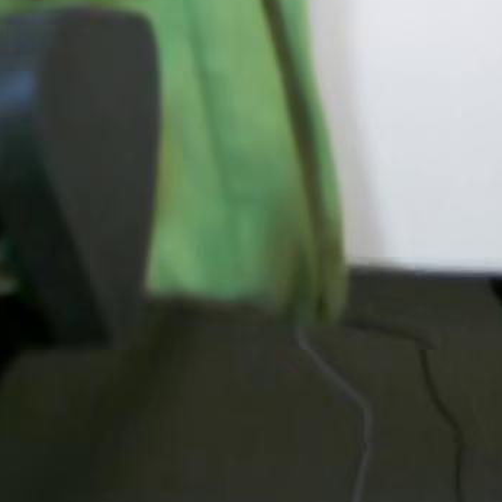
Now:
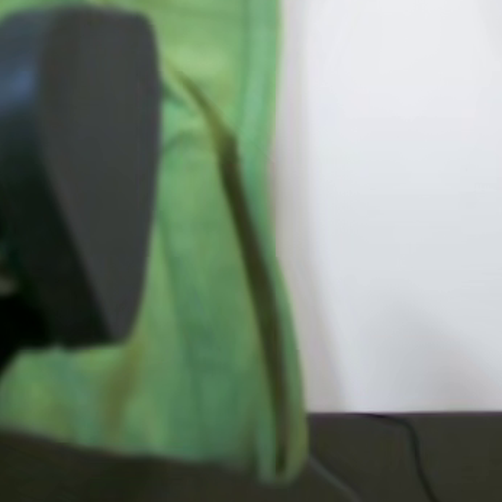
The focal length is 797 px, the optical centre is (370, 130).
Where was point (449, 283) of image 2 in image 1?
[497, 129]
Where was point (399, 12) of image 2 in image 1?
out of view
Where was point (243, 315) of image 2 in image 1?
[281, 139]
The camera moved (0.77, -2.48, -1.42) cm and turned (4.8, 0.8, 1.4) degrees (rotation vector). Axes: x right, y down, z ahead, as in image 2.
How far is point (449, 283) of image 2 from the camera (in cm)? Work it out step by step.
In image 1: (497, 129)
Lens distortion: small
Without the rotation = (497, 129) rotated by (-4.8, -0.8, -1.4) degrees = (487, 193)
Disparity in y = 193 − 283 = -90 px
Pixels from centre = 193 − 130 = 63 px
Depth = (focal length × move down − pixels from centre × move ahead) / disparity = (797 × (-2.48) − 63 × (-1.42)) / (-90) = (-1976.56 − (-89.46)) / (-90) = -1887.1 / (-90) = 21.0 cm
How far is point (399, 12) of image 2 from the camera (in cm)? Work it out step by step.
In image 1: out of view, so can't triangulate
Depth by eye ≈ 20.6 cm
